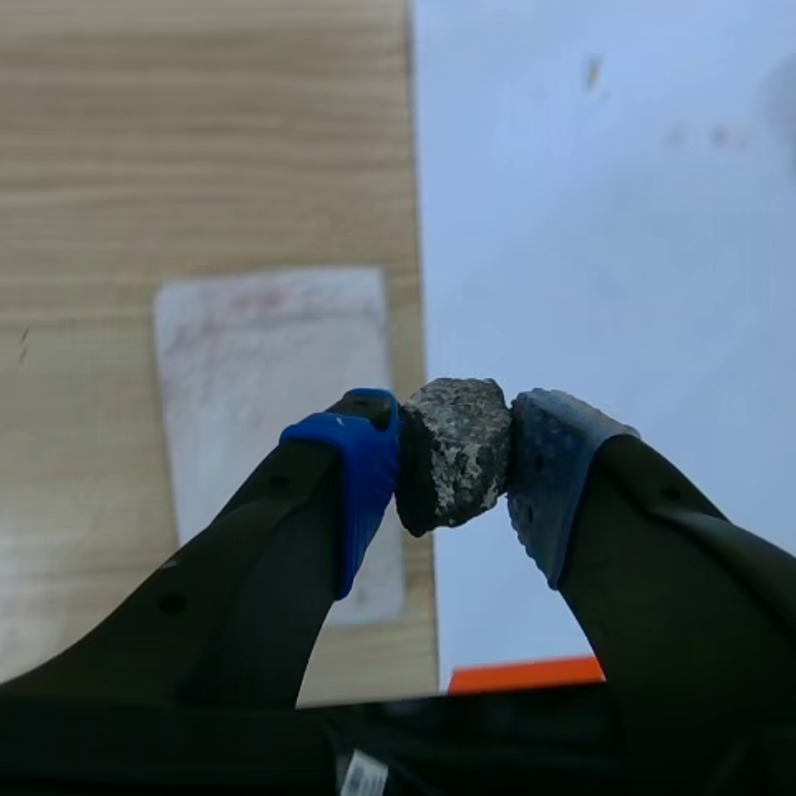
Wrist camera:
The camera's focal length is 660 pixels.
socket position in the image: no socket in view
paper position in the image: <640, 251>
